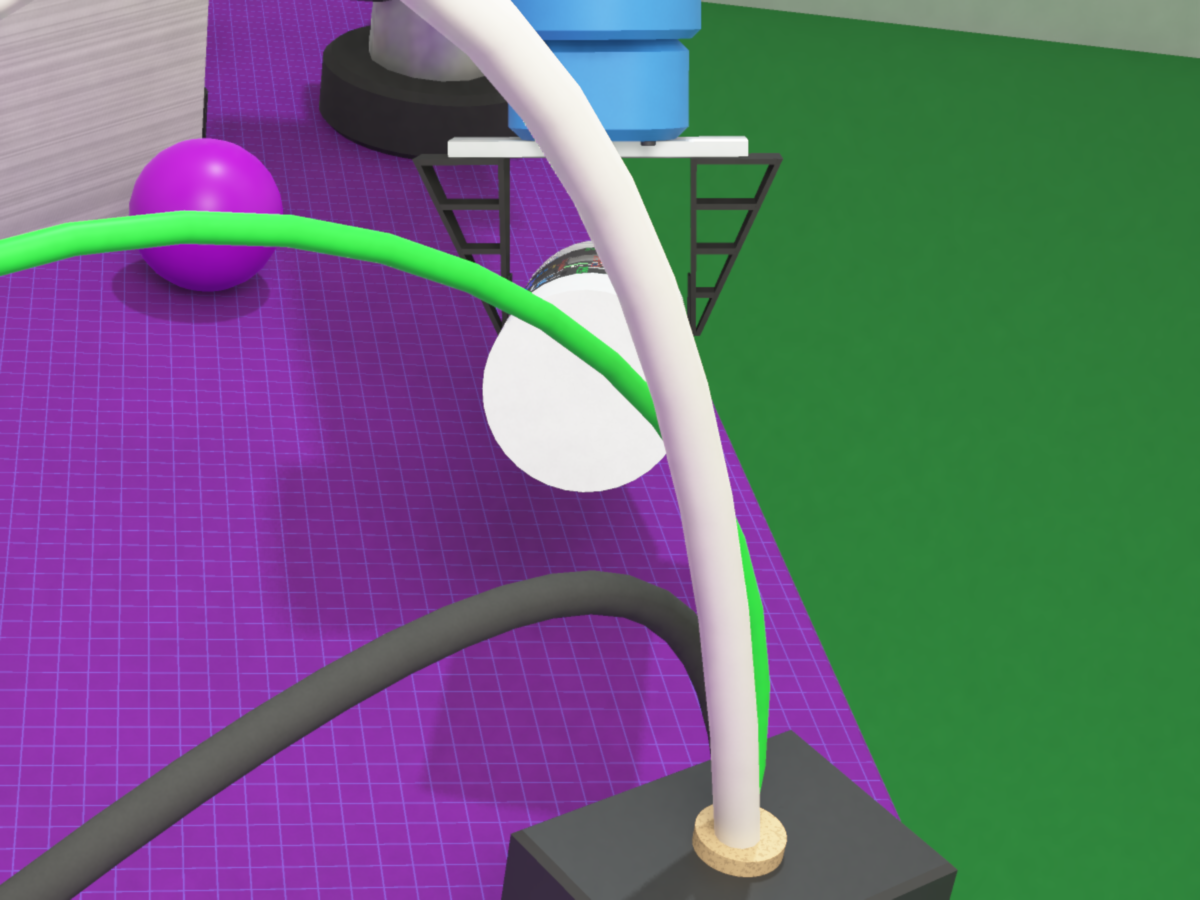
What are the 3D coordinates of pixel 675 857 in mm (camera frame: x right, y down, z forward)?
(19, 105, 568)

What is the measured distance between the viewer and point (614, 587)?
0.51 m

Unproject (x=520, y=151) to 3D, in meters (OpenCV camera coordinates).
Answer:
(-0.027, -0.100, 0.736)

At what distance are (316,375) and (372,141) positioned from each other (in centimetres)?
23.6

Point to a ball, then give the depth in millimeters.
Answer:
(205, 189), 887 millimeters

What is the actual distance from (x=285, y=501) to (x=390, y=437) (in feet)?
0.21

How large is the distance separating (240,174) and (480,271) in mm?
479

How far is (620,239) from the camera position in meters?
0.42

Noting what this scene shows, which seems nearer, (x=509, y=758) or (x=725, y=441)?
(x=509, y=758)

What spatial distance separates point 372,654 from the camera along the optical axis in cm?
45.9

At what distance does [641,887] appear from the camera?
55.6 centimetres

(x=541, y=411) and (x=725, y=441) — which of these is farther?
(x=725, y=441)

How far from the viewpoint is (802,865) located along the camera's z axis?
57.2 centimetres

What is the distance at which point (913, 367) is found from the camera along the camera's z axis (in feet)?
10.03

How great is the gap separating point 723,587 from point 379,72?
2.077ft

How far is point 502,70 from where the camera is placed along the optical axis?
38.3cm

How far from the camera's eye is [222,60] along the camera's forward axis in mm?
1163

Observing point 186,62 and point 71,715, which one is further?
point 186,62
